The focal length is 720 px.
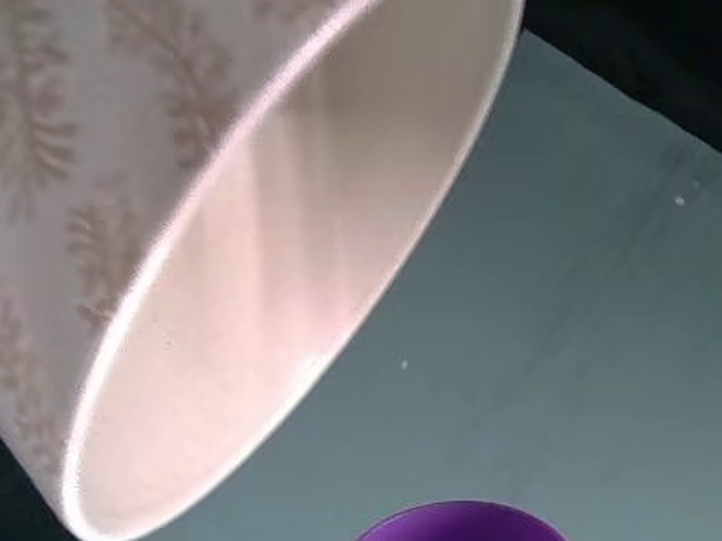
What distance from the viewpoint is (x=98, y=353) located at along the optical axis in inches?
3.45

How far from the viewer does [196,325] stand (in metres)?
0.191

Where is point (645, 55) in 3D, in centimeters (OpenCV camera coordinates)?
(28.3, -21.2, 71.3)

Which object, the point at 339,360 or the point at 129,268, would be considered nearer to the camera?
the point at 129,268

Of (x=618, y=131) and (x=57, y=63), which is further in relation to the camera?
(x=618, y=131)

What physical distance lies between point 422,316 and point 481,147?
20.3 cm

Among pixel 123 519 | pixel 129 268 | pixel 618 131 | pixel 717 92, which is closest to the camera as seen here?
pixel 129 268

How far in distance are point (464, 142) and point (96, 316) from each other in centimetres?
12.5

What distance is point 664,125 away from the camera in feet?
2.629

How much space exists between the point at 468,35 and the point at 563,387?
618mm

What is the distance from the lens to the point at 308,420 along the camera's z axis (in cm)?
73.1

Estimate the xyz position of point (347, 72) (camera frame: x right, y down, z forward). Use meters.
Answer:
(-0.003, -0.050, 0.188)

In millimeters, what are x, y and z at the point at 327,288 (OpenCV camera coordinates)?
(-9, 5, 205)

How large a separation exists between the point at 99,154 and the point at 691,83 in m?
0.728

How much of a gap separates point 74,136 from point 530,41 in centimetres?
82.1

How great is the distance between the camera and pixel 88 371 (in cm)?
8.9

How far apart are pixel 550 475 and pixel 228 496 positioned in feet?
1.062

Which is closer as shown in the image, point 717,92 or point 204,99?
point 204,99

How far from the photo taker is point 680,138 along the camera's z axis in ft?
2.611

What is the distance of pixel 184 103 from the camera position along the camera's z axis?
0.087m

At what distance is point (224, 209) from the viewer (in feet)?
0.667

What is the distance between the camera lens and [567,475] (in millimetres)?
700

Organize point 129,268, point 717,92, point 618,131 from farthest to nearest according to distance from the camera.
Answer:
point 618,131, point 717,92, point 129,268
